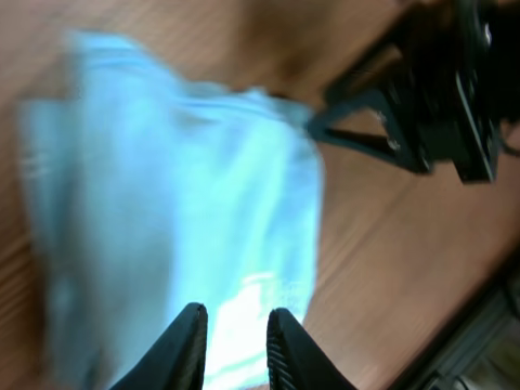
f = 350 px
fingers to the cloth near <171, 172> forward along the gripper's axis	6 in.
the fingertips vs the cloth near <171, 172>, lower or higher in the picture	Lower.
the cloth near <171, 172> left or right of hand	Left.
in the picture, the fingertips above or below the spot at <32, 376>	Above.
